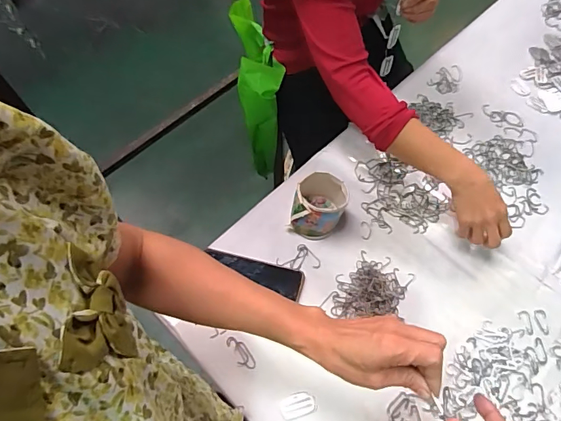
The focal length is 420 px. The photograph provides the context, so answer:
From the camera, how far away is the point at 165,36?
7.050ft

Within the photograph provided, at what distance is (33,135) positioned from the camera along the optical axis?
282mm

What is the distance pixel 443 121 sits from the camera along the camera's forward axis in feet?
2.651

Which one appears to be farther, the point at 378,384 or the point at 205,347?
the point at 205,347

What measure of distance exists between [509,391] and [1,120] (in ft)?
2.116

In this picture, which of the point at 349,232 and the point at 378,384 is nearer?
the point at 378,384

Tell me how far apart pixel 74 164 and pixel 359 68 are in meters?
0.460

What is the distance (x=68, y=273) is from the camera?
0.944 ft

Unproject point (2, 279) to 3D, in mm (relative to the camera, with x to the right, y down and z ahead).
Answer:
(-156, 39, 253)

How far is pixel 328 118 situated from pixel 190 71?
134.7 cm

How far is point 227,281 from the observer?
1.407 feet

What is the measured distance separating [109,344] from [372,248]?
0.479 m

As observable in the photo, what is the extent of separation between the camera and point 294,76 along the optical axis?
0.929 m

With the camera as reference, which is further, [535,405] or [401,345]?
[535,405]

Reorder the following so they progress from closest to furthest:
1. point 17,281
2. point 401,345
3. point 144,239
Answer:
1. point 17,281
2. point 401,345
3. point 144,239

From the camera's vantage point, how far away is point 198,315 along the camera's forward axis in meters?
0.428

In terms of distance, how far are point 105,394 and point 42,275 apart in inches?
3.28

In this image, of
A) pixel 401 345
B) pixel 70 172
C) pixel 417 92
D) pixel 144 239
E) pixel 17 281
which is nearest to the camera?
pixel 17 281

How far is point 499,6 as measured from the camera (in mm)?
999

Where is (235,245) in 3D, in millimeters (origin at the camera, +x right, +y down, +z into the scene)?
(-70, 56, 690)

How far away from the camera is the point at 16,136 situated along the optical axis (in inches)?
10.75

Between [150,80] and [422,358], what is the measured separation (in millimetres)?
2076

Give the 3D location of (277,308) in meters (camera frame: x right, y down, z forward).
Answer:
(-0.002, 0.096, 0.412)
